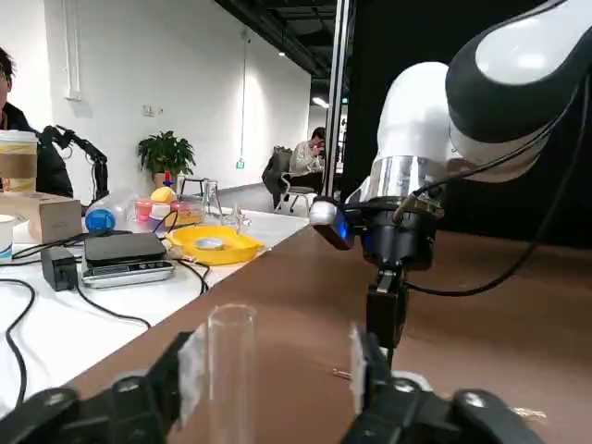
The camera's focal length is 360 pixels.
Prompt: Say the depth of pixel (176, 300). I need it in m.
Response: 0.559 meters

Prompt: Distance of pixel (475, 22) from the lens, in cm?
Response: 105.6 centimeters

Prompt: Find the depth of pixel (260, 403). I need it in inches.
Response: 13.5 inches

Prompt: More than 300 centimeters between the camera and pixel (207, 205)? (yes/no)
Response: No

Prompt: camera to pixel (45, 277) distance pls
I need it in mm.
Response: 595 millimeters

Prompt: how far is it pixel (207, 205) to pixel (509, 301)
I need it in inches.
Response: 31.4 inches

